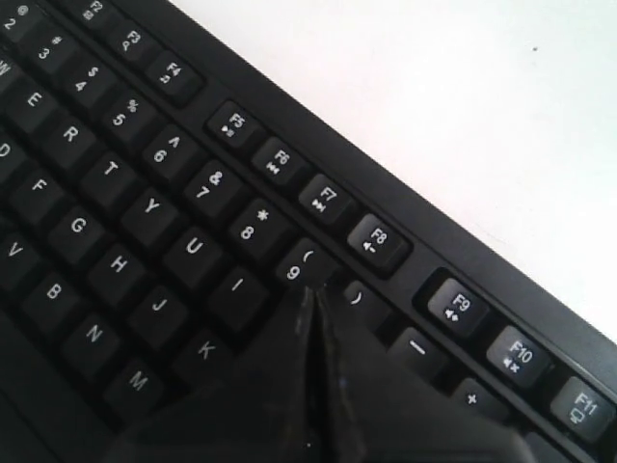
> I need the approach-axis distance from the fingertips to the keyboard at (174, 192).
Approx. 0.041m
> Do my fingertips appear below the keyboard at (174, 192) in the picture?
Yes
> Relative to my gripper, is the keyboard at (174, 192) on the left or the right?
Left
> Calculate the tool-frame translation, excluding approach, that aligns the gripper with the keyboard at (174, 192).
0.042m left and 0.028m up
